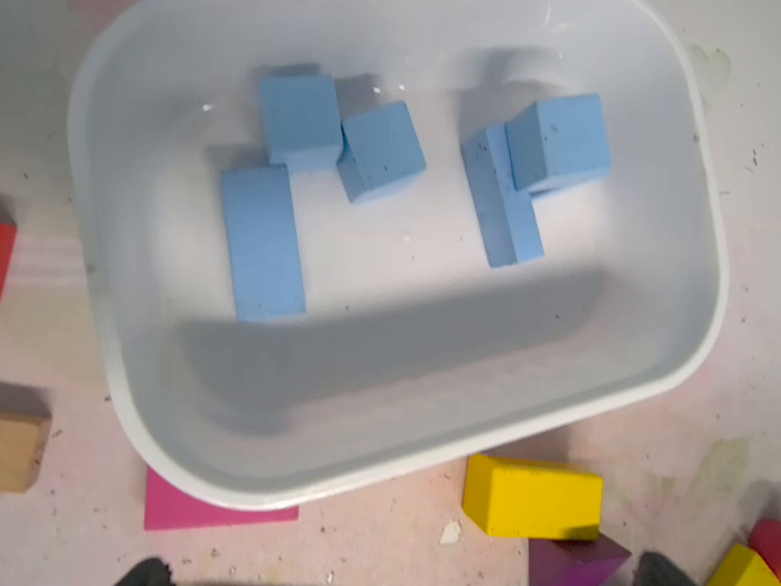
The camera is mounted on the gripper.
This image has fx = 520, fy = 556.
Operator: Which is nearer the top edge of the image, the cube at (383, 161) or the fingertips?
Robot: The cube at (383, 161) is nearer the top of the image than the fingertips.
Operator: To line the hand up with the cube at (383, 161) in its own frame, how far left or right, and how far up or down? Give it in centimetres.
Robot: It's 0.7 cm left and 2.7 cm up.
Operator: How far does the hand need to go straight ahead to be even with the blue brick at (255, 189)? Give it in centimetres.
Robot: Looks like 14.7 cm.
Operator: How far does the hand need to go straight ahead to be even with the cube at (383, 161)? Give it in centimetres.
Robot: Looks like 15.3 cm.
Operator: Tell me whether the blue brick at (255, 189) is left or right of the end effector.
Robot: Left, as far as I can tell.
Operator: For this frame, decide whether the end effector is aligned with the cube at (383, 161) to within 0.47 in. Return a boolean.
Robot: False
